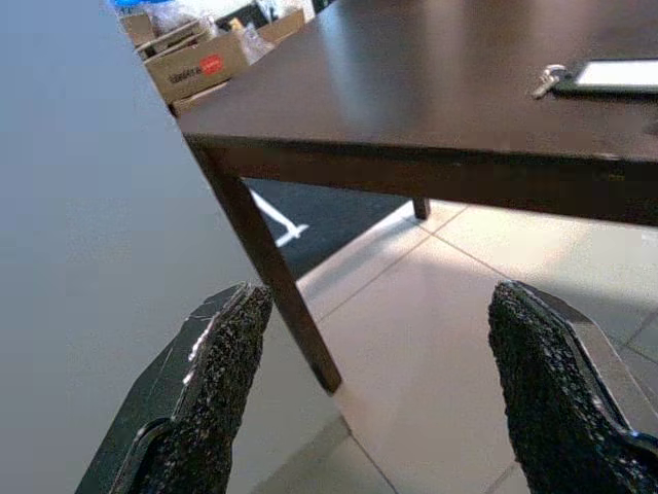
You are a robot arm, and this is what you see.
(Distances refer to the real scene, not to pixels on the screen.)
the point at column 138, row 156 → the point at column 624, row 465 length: 0.47 meters
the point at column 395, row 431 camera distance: 0.86 meters
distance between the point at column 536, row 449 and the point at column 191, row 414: 0.07 meters
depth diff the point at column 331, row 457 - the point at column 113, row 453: 0.79 meters
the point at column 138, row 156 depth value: 0.44 meters
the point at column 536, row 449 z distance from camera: 0.08 meters
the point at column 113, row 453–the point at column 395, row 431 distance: 0.88 meters
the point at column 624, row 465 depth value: 0.06 meters
